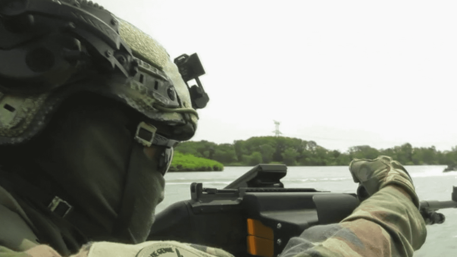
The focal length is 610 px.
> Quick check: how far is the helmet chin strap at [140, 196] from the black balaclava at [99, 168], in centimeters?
7.0
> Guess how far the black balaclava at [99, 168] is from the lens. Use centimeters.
76.8
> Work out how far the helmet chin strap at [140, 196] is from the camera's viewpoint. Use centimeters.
80.3
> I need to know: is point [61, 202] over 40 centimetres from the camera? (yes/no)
yes
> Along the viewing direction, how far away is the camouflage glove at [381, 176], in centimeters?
91.7
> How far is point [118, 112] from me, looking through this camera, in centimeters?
79.3
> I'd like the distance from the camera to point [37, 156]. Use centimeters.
74.5
